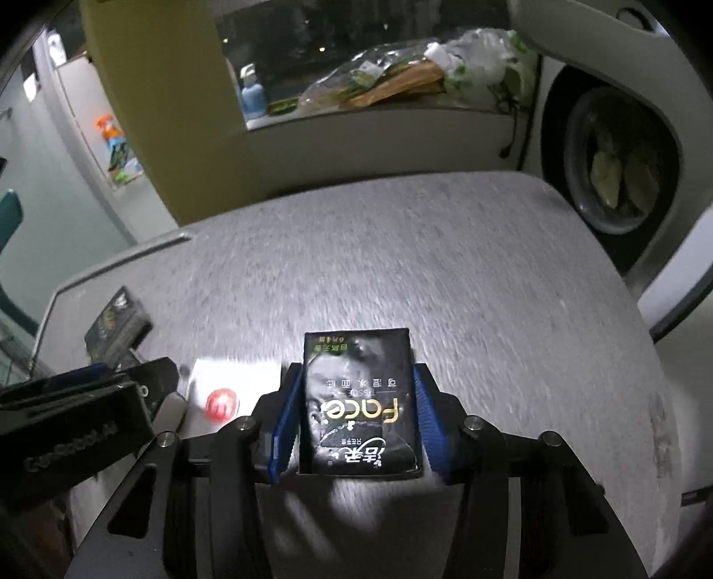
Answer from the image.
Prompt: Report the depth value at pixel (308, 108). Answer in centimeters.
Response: 54.4 cm

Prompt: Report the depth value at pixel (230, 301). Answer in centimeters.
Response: 15.1 cm

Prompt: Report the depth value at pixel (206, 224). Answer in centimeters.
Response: 20.0 cm

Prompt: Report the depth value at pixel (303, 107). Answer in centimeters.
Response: 54.4 cm

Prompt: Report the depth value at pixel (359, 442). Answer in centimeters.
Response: 9.2 cm

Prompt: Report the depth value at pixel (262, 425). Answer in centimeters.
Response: 7.5 cm

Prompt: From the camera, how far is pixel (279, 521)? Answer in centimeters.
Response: 8.3 cm

